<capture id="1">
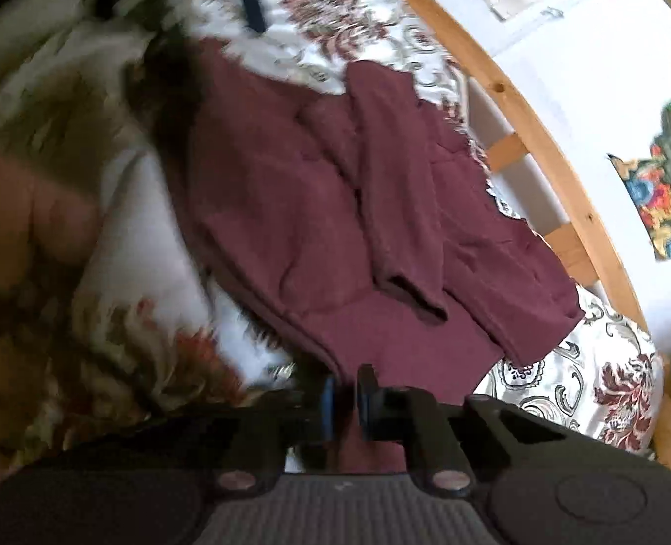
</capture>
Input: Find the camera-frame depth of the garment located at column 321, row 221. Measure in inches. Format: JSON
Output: {"answer_in": 9.8}
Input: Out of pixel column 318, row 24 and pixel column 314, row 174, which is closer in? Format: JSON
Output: {"answer": "pixel column 314, row 174"}
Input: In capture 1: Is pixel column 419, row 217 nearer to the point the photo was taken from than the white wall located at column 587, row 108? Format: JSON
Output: {"answer": true}
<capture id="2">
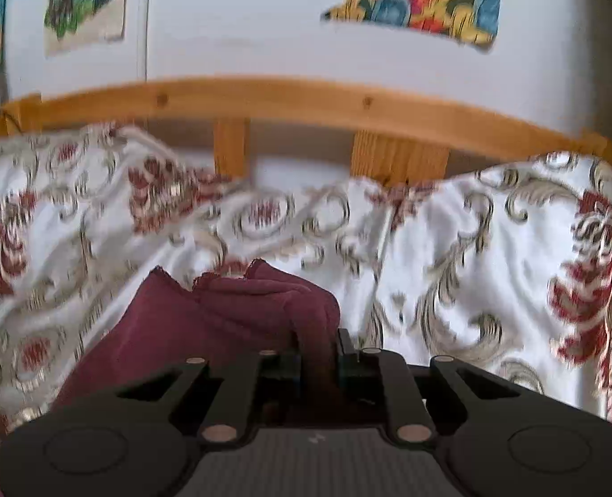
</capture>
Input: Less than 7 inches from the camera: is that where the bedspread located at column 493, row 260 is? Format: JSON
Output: {"answer": false}
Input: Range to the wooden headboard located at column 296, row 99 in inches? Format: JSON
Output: {"answer_in": 14.9}
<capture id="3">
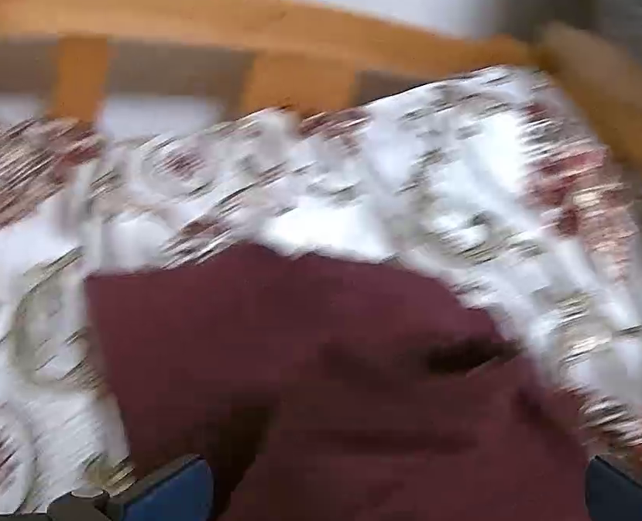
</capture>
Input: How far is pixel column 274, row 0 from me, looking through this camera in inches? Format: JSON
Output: {"answer_in": 20.4}
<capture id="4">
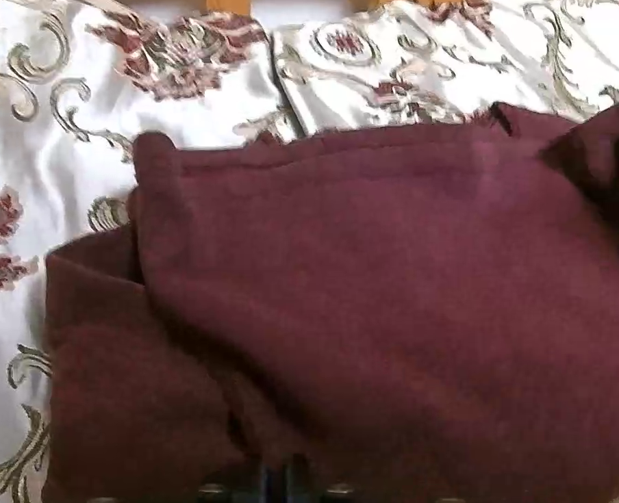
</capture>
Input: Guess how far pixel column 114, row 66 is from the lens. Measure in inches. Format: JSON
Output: {"answer_in": 14.7}
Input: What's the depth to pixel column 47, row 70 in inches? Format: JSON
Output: {"answer_in": 13.2}
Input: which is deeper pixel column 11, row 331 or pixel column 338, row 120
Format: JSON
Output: {"answer": "pixel column 338, row 120"}
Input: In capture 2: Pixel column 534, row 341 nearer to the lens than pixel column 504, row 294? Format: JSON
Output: {"answer": true}
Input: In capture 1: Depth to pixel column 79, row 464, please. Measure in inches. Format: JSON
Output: {"answer_in": 2.0}
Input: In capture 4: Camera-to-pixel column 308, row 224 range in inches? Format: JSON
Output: {"answer_in": 9.8}
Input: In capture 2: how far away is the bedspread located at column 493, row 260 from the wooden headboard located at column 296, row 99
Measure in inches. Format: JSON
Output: {"answer_in": 11.3}
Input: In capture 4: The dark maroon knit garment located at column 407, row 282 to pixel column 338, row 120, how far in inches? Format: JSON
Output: {"answer_in": 6.4}
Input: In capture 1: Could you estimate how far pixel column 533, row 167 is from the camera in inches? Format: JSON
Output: {"answer_in": 23.3}
